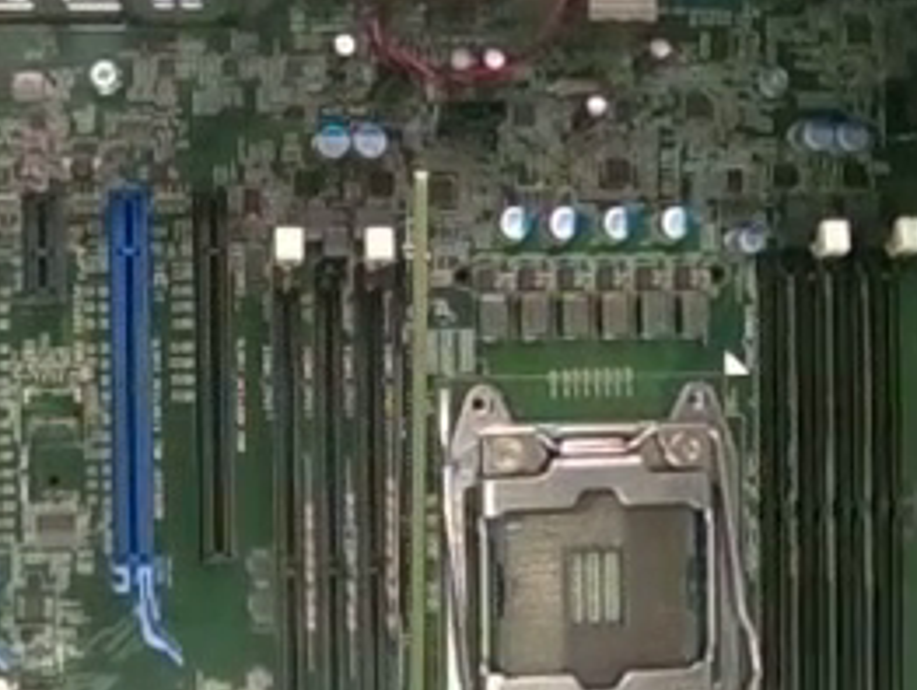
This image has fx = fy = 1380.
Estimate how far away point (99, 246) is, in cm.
34.1
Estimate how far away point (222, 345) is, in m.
0.342
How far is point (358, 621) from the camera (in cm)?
34.6
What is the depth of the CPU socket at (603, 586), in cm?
35.7
